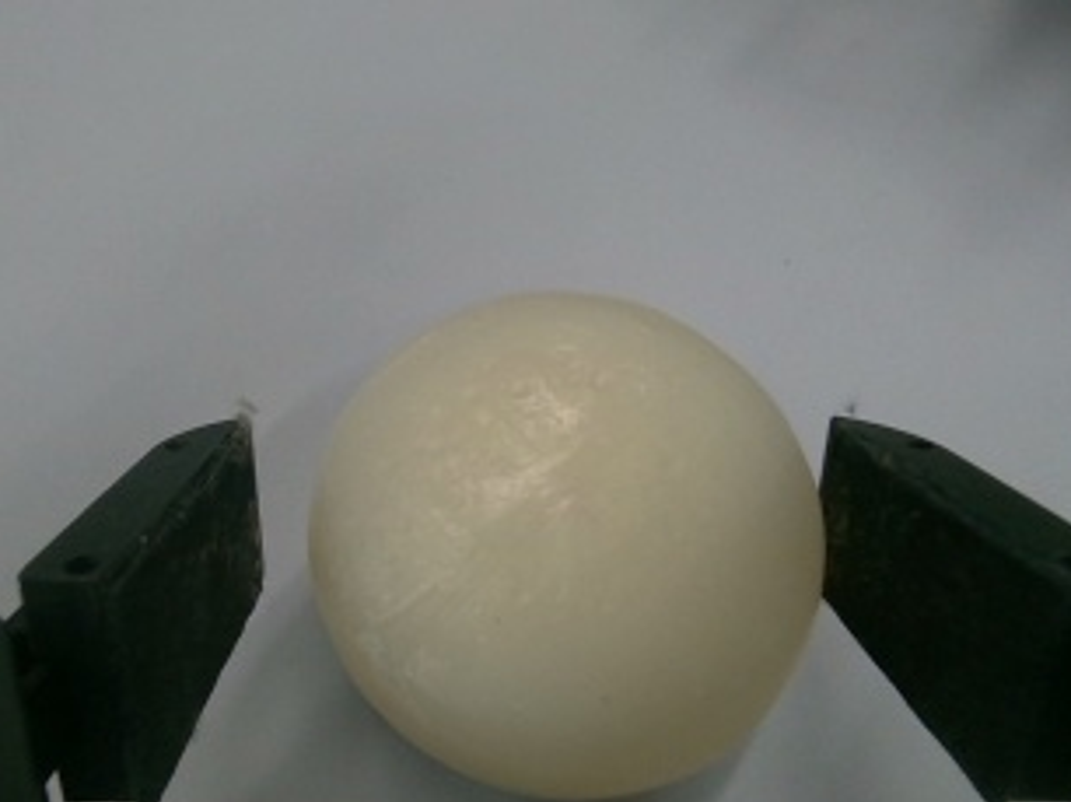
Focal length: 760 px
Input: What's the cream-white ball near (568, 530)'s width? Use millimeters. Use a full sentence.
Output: A gripper closing on the cream-white ball near (568, 530) needs an opening of about 65mm.
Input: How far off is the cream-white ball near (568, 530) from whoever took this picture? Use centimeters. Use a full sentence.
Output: Looking through the camera, the cream-white ball near (568, 530) is about 9.0cm away.
